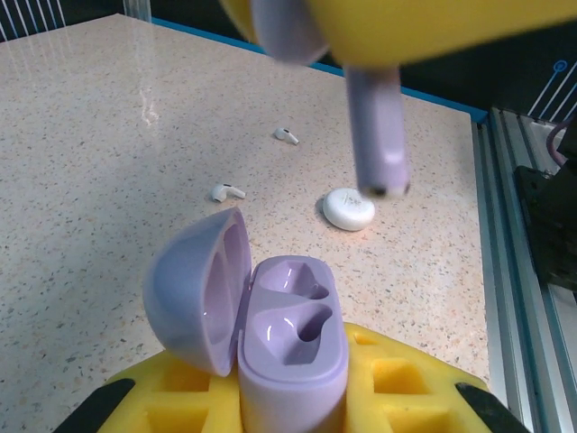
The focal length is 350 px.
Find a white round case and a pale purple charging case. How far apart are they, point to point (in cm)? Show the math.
White round case: pixel (349, 208), depth ~ 32.1 cm
Pale purple charging case: pixel (290, 338), depth ~ 7.0 cm
Gap across the image ~ 6.3 cm
Depth gap = 32.1 - 7.0 = 25.1 cm
Distance = sqrt(gap across the image**2 + depth gap**2) = sqrt(6.3**2 + 25.1**2) = 25.9 cm
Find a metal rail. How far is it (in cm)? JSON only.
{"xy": [514, 271], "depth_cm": 32.8}
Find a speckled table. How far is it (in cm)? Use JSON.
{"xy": [109, 135], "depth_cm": 38.6}
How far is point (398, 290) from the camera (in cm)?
28.5
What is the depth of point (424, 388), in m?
0.061
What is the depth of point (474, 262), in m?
0.322
